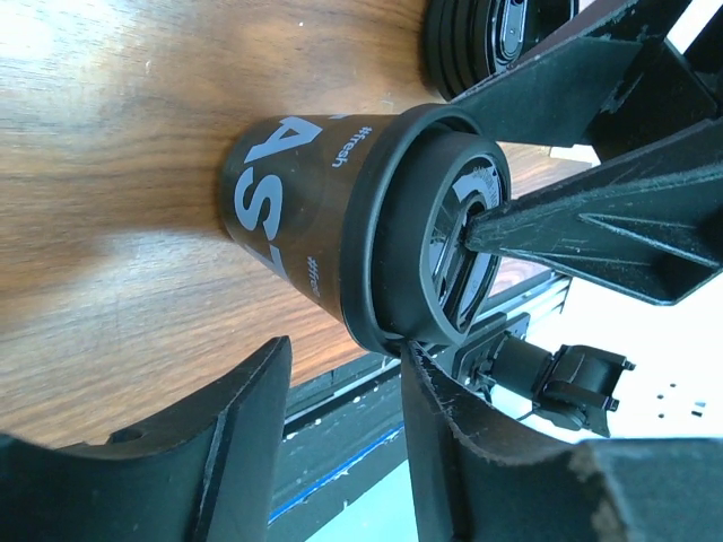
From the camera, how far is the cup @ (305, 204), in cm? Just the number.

14.6

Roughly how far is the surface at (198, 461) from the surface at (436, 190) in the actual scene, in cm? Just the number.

9.1

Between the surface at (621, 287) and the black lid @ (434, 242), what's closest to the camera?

black lid @ (434, 242)

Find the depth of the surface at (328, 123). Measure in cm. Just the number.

16.1

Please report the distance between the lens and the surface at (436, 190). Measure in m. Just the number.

0.125

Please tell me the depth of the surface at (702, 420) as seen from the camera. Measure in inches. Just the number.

15.3

